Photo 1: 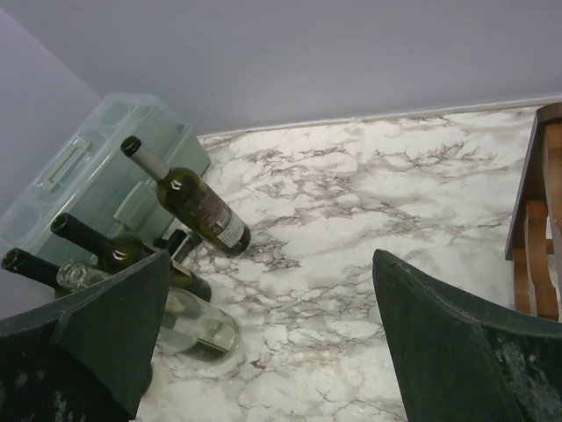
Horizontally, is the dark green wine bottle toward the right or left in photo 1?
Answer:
left
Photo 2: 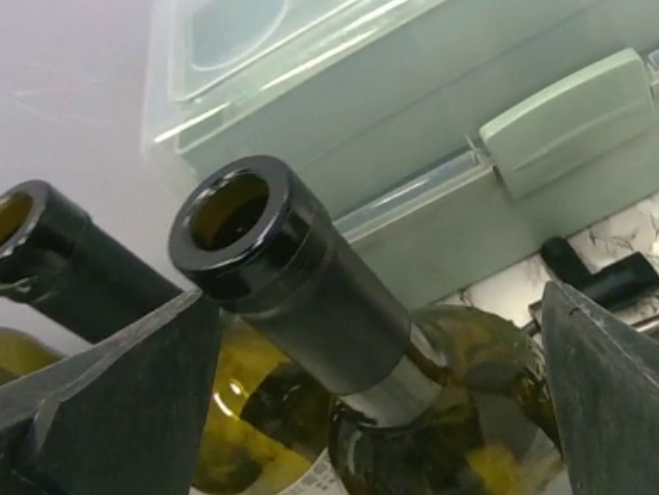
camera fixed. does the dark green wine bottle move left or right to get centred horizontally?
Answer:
left
